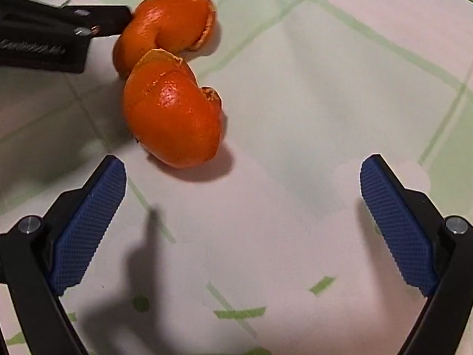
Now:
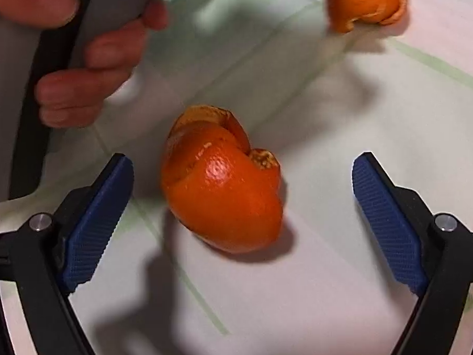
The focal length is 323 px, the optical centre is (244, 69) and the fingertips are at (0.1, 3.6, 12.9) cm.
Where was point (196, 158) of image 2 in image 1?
[153, 84]
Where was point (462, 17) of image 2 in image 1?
out of view
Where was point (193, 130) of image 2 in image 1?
[151, 64]
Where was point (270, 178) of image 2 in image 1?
[212, 108]
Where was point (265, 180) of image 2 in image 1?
[208, 109]
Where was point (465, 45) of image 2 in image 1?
[392, 16]
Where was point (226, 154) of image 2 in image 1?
[178, 82]
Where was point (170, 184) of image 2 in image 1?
[130, 106]
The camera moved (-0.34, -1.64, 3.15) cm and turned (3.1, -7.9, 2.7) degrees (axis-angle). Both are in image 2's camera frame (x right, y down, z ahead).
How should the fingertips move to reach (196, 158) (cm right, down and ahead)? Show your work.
In image 1: (153, 84)
Lens distortion: small
Corrected for the turn = (153, 84) rotated by (-3.1, 7.9, -2.7) degrees = (200, 104)
Shift in y = 104 − 158 = -54 px
Pixels from centre = 104 − 69 = 35 px
Depth = (focal length × move down − pixels from centre × move ahead) ÷ shift = (323 × (-1.64) − 35 × 3.15) ÷ (-54) = (-529.72 − 110.25) ÷ (-54) = -639.97 ÷ (-54) = 11.9 cm
Right of the camera = (x − centre x) × depth ÷ focal length = (196 − 244) × 11.9 ÷ 323 = -1.8 cm
Down from the camera = (y − centre y) × depth ÷ focal length = (158 − 69) × 11.9 ÷ 323 = 3.3 cm
From the fingertips = (right, down, depth) − fingertips = (-1.8, 3.3, 11.9) − (0.1, 3.6, 12.9) = (-1.9, -0.3, -1.0) cm
Would closing now pinch that exact spot? yes
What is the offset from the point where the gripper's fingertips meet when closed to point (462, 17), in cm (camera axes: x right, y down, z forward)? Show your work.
In image 1: out of view, so can't triangulate
Depth by eye ≈ 17.7 cm
Right of the camera ≈ 14.5 cm
Down from the camera ≈ -3.5 cm
From the fingertips = (right, down, depth) − fingertips = (14.5, -3.5, 17.7) − (0.1, 3.6, 12.9) = (14.4, -7.1, 4.8) cm
Would closing now pinch that exact spot? no
